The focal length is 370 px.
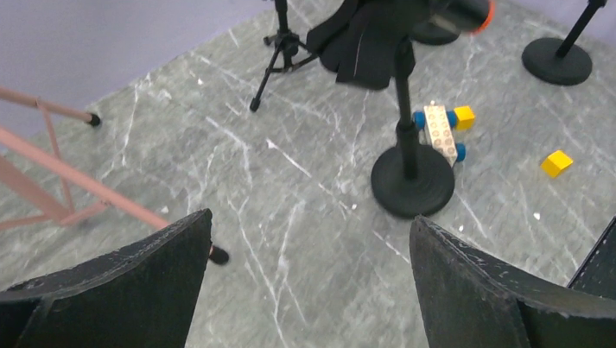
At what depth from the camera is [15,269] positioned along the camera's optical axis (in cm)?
48.2

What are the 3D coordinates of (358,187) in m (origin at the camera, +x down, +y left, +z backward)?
(0.020, -0.071, -0.523)

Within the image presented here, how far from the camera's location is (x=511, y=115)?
0.583 m

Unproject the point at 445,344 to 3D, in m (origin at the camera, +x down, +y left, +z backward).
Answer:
(0.048, -0.039, -0.103)

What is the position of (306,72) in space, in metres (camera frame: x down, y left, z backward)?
(-0.178, 0.002, -0.661)

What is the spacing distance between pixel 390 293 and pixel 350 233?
9.0cm

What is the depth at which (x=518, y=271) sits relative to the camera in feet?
0.293

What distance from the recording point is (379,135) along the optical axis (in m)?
0.575

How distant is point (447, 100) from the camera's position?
0.608 m

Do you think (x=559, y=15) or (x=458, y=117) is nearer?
(x=458, y=117)

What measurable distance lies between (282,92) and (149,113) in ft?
0.726

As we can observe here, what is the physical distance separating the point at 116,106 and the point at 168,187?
0.204 m

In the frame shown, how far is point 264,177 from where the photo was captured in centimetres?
54.2

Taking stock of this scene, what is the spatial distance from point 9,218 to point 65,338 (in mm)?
590

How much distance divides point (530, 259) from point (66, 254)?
590 mm

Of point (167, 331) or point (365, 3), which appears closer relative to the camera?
point (167, 331)

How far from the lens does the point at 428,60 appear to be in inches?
26.25

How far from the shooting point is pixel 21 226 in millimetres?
517

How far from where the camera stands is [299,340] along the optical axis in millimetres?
415

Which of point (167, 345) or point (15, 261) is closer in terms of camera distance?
point (167, 345)

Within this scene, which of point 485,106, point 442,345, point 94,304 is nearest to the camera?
point 94,304

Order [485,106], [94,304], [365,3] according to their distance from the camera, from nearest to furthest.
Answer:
[94,304]
[365,3]
[485,106]

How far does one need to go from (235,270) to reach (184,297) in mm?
355
